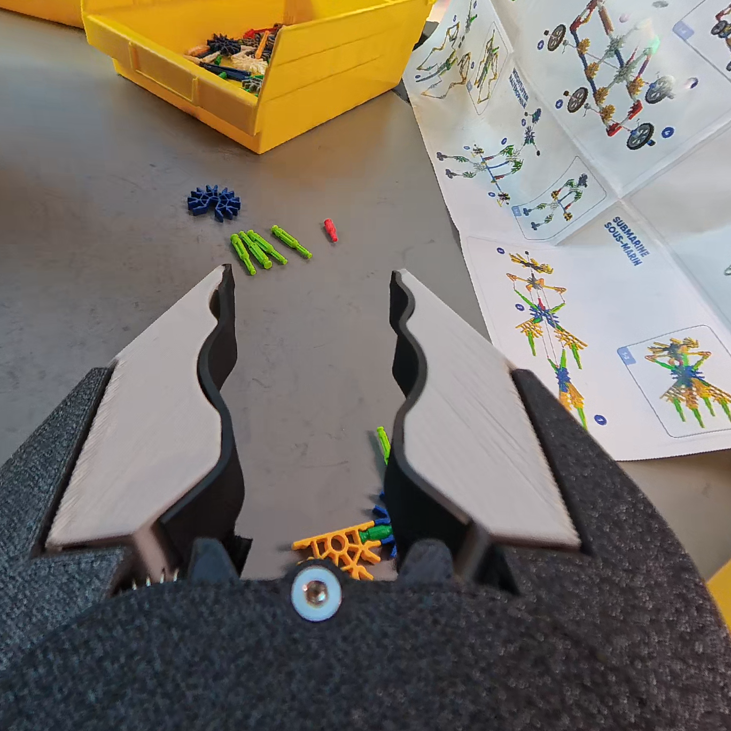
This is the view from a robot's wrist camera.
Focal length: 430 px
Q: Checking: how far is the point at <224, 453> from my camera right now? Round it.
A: approximately 3 inches
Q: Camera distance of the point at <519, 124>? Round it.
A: approximately 16 inches
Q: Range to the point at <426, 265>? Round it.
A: approximately 13 inches
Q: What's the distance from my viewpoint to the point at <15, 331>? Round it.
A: approximately 8 inches
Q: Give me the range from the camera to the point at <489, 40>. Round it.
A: approximately 17 inches
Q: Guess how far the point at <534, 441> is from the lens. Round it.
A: approximately 3 inches
